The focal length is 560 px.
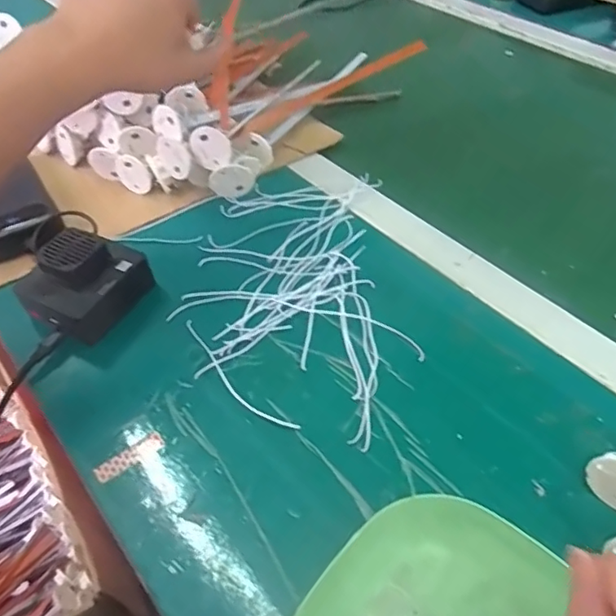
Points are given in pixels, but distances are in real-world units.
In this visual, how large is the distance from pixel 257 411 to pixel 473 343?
162mm

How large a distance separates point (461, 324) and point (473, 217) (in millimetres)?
148

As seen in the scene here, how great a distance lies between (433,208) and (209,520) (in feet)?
1.134

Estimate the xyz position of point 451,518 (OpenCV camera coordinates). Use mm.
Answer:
(77, 113, 303)

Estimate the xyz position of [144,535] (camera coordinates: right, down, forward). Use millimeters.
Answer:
(-94, 131, 323)

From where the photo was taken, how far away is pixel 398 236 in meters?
0.484

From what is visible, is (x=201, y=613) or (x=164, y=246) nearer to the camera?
(x=201, y=613)

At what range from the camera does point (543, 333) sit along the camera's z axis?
41.2 centimetres

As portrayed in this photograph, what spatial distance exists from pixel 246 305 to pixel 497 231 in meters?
0.241

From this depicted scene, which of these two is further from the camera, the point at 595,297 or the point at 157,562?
the point at 595,297

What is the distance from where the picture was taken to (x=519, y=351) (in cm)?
39.9

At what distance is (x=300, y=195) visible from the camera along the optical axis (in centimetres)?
53.3

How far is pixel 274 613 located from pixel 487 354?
21.9 centimetres

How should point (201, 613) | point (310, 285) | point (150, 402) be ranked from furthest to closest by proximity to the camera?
point (310, 285) → point (150, 402) → point (201, 613)

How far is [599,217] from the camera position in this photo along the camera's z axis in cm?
52.5

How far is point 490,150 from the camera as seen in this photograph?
0.618 metres

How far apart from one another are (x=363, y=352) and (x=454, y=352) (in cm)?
6.5

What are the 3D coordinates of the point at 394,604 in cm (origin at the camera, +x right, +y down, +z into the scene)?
(4.5, 15.3, 29.0)

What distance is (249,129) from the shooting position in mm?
535

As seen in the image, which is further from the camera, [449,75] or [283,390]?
[449,75]

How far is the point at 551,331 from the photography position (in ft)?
1.354

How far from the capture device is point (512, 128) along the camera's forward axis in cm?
65.2

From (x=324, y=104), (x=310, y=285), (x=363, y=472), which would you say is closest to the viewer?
(x=363, y=472)
